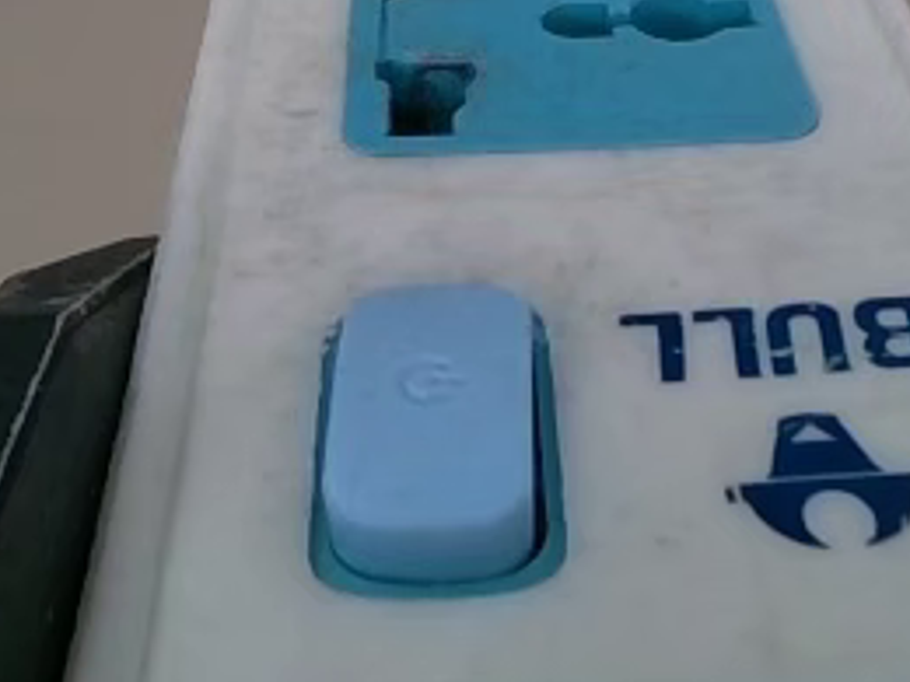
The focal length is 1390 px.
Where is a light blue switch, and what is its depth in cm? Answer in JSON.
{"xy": [428, 487], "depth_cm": 6.6}
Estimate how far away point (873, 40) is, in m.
0.100
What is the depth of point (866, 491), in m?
0.068
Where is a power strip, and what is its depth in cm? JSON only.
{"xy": [631, 487], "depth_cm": 6.9}
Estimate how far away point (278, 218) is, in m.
0.084
